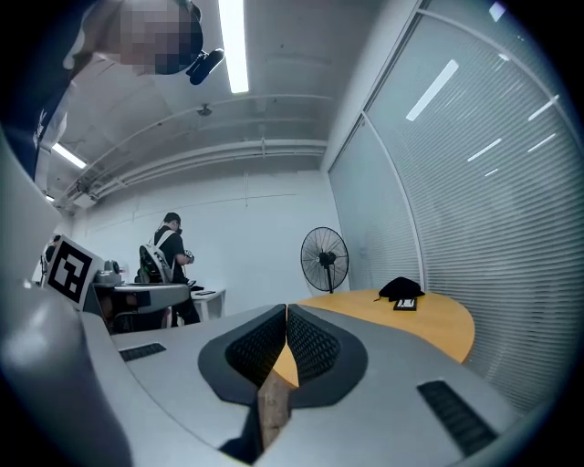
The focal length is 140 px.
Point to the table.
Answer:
(429,324)

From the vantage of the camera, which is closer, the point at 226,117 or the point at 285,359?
the point at 285,359

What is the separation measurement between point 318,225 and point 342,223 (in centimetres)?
37.2

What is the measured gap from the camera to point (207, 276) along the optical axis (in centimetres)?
181.5

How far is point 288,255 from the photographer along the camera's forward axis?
1.944 meters

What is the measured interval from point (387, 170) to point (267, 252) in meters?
1.683

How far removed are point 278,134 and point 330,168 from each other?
1171mm

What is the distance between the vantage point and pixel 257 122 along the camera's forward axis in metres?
1.835

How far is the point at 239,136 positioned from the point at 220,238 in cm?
180.7

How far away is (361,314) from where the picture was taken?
0.576 m

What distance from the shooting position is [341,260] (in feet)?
5.078

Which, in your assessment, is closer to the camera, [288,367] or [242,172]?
[288,367]

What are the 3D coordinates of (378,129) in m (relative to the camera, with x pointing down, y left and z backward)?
(-0.932, -0.748, -0.878)

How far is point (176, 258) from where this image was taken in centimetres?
106.0

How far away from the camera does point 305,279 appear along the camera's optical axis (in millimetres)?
1885

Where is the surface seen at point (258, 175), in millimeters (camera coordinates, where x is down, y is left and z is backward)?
(-1065, 535, -2194)

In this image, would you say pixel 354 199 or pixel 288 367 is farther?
pixel 354 199

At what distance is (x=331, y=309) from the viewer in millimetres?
712
